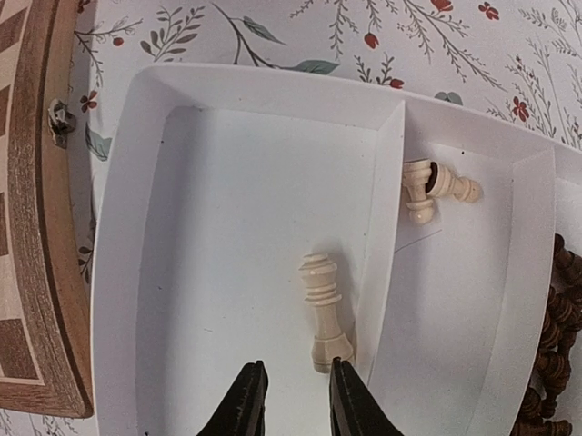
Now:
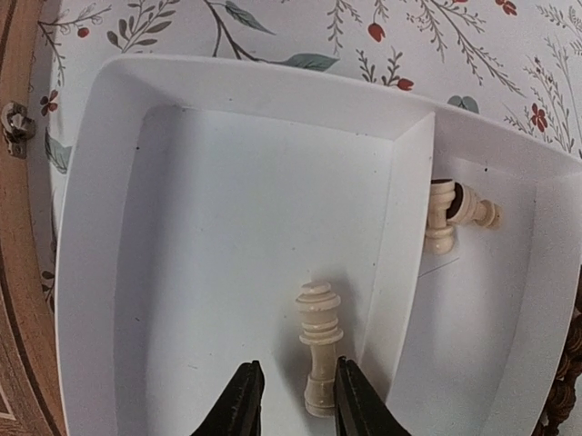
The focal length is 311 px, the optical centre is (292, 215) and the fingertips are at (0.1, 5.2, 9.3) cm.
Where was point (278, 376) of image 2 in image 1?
[284, 337]
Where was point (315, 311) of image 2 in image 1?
[315, 275]
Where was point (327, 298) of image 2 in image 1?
[325, 264]
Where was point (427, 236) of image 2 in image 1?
[410, 209]
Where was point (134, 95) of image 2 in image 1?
[161, 98]
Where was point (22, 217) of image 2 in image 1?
[63, 199]
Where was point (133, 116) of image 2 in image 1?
[159, 115]
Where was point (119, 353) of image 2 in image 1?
[144, 319]
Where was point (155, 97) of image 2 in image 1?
[178, 99]
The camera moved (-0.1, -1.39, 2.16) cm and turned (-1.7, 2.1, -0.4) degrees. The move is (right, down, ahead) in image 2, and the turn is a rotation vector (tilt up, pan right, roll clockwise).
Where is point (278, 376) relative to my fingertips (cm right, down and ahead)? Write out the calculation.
Match in image 1: (284, 337)
Lens distortion: too large to triangulate
Depth ≈ 10.8 cm
Right of the camera ≈ -0.6 cm
Down from the camera ≈ 6.1 cm
Offset = (right, down, depth) − fingertips = (-0.6, 6.1, 10.8) − (0.1, 5.2, 9.3) = (-0.7, 0.9, 1.5) cm
Between the fingers? maybe
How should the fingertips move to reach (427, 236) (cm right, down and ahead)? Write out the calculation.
Match in image 1: (410, 209)
Lens distortion: too large to triangulate
Depth ≈ 10.5 cm
Right of the camera ≈ 4.9 cm
Down from the camera ≈ 0.7 cm
Offset = (right, down, depth) − fingertips = (4.9, 0.7, 10.5) − (0.1, 5.2, 9.3) = (4.8, -4.5, 1.2) cm
Between the fingers? no
